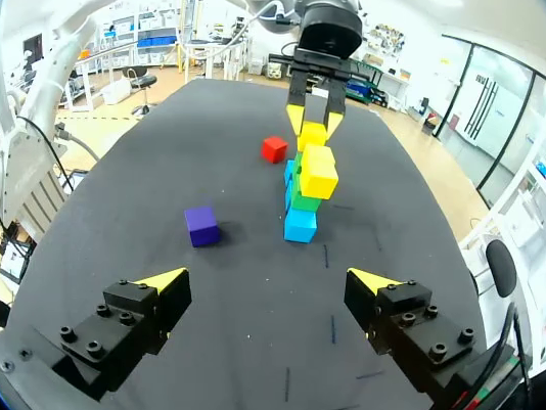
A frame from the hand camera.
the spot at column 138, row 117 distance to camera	1.867 m
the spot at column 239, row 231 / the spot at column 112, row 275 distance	0.158 m
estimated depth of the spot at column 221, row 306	0.186 m
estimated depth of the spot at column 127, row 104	2.063 m
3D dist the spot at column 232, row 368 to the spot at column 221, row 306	0.062 m
